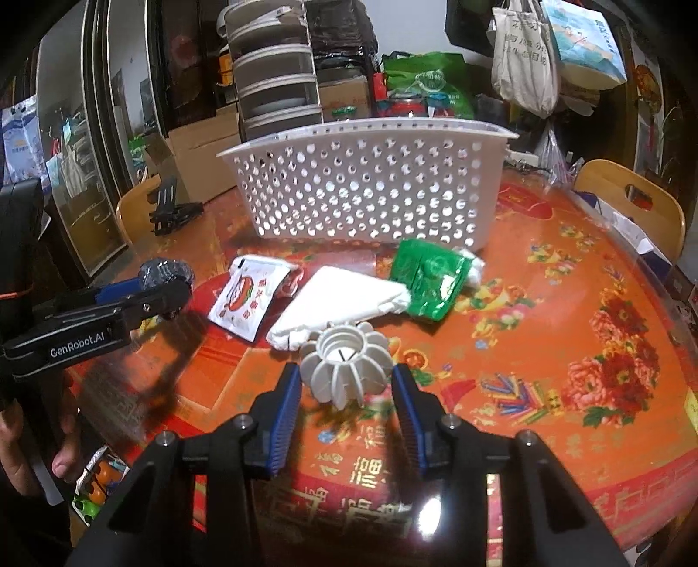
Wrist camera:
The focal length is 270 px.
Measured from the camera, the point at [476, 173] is 180 mm away.
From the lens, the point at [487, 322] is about 181 mm away.
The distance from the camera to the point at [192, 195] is 503 mm.
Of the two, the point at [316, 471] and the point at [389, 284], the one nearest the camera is the point at [316, 471].
